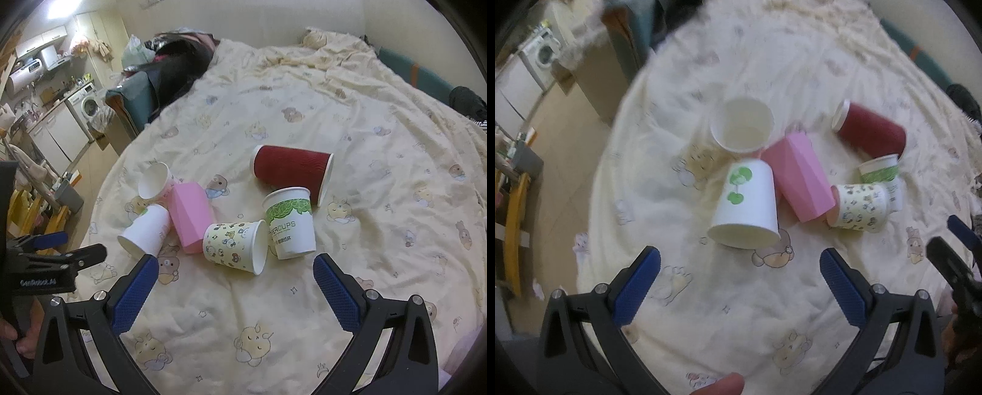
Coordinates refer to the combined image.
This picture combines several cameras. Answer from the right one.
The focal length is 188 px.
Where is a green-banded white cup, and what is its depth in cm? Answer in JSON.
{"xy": [882, 172], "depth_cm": 20.5}
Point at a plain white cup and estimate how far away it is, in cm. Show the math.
Position in the image: (742, 125)
Endpoints: (710, 134), (773, 117)
Apparent size = sqrt((773 - 710)**2 + (134 - 117)**2) = 65 px
Physical size ~ 6.9 cm
Depth = focal length * physical size / apparent size = 188 * 6.9 / 65 = 20.0 cm
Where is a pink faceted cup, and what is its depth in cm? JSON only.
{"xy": [800, 180], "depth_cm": 19.3}
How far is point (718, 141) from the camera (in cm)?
19.0
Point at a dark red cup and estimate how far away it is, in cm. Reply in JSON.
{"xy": [871, 130], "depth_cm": 22.6}
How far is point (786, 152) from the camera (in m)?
0.193
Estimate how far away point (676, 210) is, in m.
0.210
